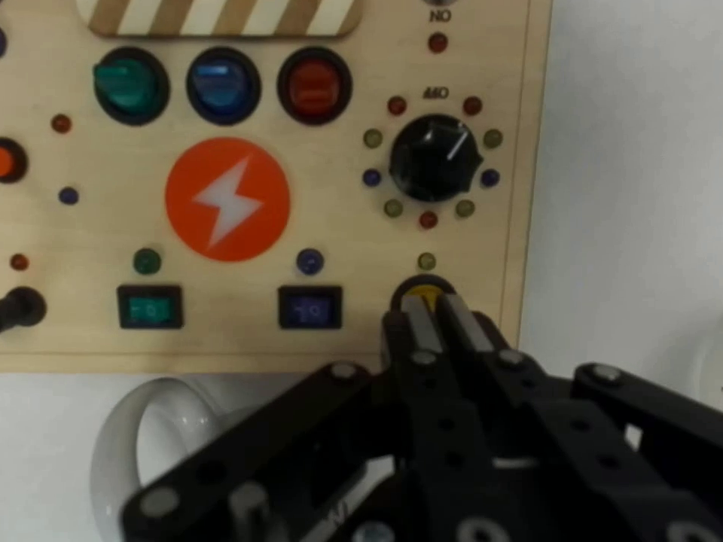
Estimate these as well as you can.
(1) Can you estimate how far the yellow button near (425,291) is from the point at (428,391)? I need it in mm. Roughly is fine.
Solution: 70 mm.
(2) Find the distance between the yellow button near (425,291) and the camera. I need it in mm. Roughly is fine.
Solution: 182 mm.
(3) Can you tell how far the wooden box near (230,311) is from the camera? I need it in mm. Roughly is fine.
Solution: 185 mm.
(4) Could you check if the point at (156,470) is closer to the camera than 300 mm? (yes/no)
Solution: Yes.
